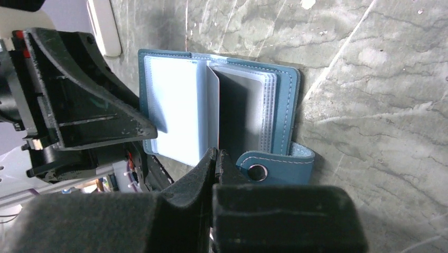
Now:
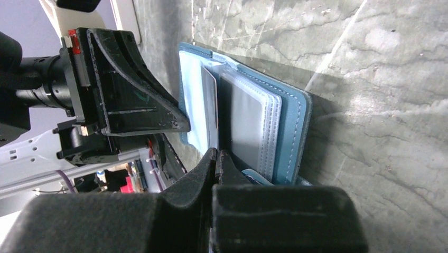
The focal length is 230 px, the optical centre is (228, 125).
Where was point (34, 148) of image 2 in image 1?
[1, 168]
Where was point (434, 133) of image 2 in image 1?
[416, 130]
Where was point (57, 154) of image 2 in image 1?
[27, 172]
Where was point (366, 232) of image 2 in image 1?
[363, 218]
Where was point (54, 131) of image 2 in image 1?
[23, 148]
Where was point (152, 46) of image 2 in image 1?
[136, 58]
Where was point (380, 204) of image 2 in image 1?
[374, 192]
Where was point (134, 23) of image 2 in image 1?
[115, 35]
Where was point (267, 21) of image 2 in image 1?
[267, 38]
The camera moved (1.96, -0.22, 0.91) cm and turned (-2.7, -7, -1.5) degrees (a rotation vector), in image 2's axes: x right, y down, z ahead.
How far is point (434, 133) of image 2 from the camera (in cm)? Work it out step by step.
Same point in image 1: (416, 130)
Lens distortion: small
Without the rotation = (416, 130) rotated by (2.7, 7, 1.5) degrees = (468, 125)
Disparity in x = 468 − 434 = 34 px
Pixels from centre = 468 − 228 = 240 px
Depth = (focal length × move right − pixels from centre × move ahead) ÷ disparity = (230 × 1.96 − 240 × 0.91) ÷ 34 = (450.8 − 218.4) ÷ 34 = 232.4 ÷ 34 = 6.8 cm
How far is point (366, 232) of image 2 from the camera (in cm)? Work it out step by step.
Same point in image 1: (363, 218)
Lens distortion: small
Without the rotation = (363, 218) rotated by (2.7, 7, 1.5) degrees = (398, 217)
Disparity in x = 398 − 366 = 32 px
Pixels from centre = 398 − 228 = 170 px
Depth = (focal length × move right − pixels from centre × move ahead) ÷ disparity = (230 × 1.96 − 170 × 0.91) ÷ 32 = (450.8 − 154.7) ÷ 32 = 296.1 ÷ 32 = 9.3 cm
